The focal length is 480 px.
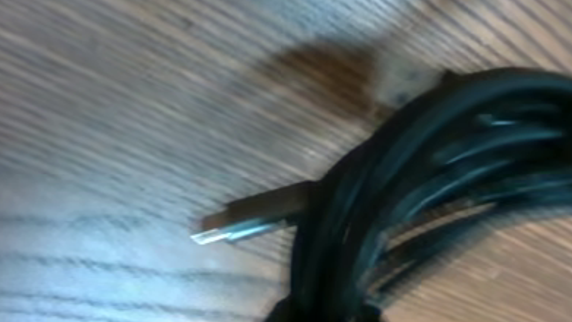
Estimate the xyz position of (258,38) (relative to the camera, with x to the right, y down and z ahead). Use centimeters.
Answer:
(-0.9, -3.9, 15.4)

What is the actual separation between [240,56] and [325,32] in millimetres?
29

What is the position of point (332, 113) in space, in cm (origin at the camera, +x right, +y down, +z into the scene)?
(1.7, -1.7, 16.6)

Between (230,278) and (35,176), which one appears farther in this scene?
(230,278)

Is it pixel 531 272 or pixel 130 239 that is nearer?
pixel 130 239

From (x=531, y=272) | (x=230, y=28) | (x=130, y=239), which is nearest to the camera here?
(x=230, y=28)

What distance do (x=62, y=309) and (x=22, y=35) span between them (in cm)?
9.6

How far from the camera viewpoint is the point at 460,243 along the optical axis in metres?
0.19

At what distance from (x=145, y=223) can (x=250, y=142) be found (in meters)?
0.05

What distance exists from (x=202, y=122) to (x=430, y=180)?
78 mm

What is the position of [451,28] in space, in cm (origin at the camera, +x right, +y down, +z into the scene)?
(5.8, -4.6, 16.1)

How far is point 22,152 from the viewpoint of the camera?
15.6cm

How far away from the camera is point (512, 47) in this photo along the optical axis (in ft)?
0.55

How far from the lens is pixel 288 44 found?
0.15 m

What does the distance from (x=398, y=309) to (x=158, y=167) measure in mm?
117

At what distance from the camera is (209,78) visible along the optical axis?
0.16 m

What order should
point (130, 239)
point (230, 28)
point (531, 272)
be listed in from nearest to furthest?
point (230, 28)
point (130, 239)
point (531, 272)

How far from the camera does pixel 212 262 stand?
18.0 centimetres

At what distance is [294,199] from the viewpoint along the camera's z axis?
175 mm

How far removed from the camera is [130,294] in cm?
18.0

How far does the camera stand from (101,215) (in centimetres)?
16.7

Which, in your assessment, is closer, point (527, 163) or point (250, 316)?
point (527, 163)

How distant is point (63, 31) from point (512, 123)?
5.82 inches
